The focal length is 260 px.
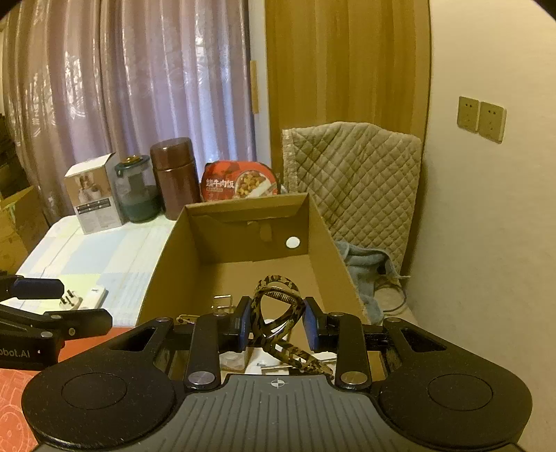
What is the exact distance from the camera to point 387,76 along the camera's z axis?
0.584m

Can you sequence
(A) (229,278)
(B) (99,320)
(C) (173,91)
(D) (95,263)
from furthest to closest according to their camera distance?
(C) (173,91) → (D) (95,263) → (A) (229,278) → (B) (99,320)

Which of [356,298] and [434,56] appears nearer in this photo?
[356,298]

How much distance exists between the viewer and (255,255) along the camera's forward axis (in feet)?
1.574

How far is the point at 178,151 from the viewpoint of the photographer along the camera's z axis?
55.4 cm

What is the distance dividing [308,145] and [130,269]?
0.509 meters

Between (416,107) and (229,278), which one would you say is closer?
(229,278)

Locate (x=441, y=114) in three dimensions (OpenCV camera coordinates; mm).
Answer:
(489, -378, 595)

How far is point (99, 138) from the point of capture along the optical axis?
1.253 m

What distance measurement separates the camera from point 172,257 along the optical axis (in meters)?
0.341

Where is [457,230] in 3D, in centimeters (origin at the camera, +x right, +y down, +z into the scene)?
(52.3, -3.2, 62.5)

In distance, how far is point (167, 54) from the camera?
1.061m

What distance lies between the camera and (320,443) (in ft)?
0.124

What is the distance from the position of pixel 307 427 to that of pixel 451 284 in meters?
0.819

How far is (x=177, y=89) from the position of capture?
1.193 m

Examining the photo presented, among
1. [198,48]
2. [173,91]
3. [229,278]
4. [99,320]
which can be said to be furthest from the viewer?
[173,91]

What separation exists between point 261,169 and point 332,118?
0.262 m

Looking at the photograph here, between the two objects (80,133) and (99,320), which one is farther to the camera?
(80,133)

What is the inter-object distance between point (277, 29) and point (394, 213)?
0.619 metres

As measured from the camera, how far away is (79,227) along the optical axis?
63.2 centimetres

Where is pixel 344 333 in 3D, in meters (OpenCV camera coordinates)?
(0.022, 0.031, 0.081)

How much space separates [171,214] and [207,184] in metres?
0.122

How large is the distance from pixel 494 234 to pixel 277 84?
0.668 m
